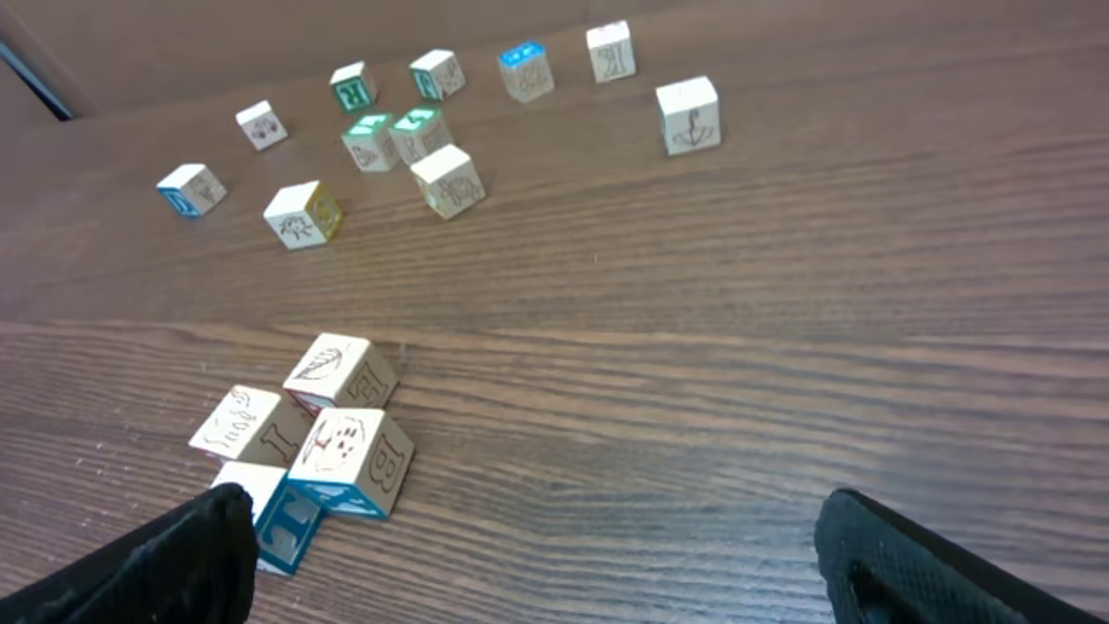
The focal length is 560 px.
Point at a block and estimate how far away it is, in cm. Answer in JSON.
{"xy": [349, 470], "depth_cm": 19.9}
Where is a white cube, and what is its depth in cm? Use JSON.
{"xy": [687, 97], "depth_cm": 31.4}
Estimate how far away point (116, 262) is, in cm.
43.8
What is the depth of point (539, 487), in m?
0.207
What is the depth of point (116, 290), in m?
0.406
